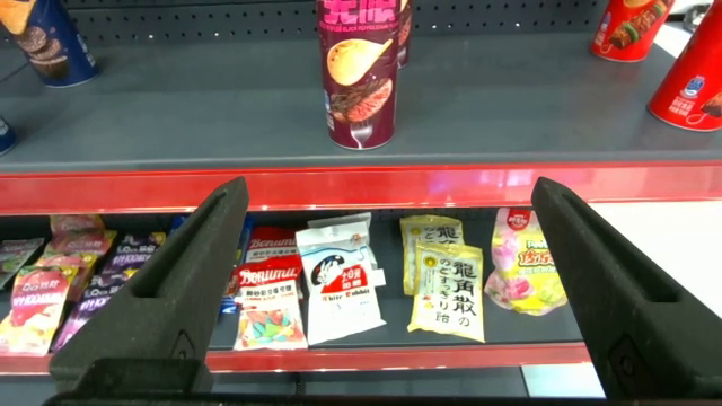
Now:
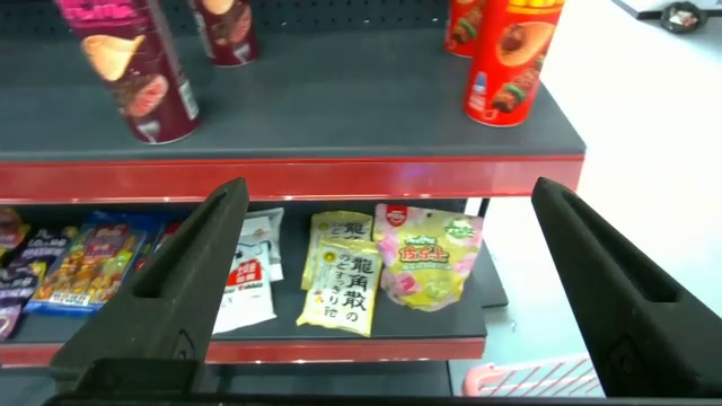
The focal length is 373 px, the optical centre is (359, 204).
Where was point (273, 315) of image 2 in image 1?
[382, 321]
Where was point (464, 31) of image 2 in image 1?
[626, 35]
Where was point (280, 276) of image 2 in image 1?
[383, 282]
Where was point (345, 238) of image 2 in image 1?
[440, 243]
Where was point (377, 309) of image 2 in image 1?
[485, 314]
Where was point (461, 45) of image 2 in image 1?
[619, 50]
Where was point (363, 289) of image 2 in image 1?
[470, 293]
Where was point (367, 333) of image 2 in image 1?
[481, 338]
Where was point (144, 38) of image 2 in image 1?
[391, 42]
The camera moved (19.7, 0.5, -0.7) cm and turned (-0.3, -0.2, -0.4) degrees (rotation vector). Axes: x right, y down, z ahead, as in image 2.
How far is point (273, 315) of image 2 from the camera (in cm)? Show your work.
Same point in image 1: (382, 321)
Lens distortion: small
With the camera's turn undone = (382, 321) rotated by (0.3, 0.2, 0.4) degrees = (382, 319)
Shift in x = 382 − 273 = 109 px
Pixels from centre = 382 − 359 = 23 px
Depth = (focal length × move right − pixels from centre × move ahead) / shift = (373 × 19.7 − 23 × (-0.7)) / 109 = (7348.1 − (-16.1)) / 109 = 7364.2 / 109 = 67.6 cm
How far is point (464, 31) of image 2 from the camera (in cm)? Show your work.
Same point in image 1: (626, 35)
Lens distortion: small
With the camera's turn undone = (626, 35) rotated by (0.3, 0.2, 0.4) degrees = (630, 34)
Shift in x = 630 − 464 = 166 px
Pixels from centre = 630 − 359 = 271 px
Depth = (focal length × move right − pixels from centre × move ahead) / shift = (373 × 19.7 − 271 × (-0.7)) / 166 = (7348.1 − (-189.7)) / 166 = 7537.8 / 166 = 45.4 cm
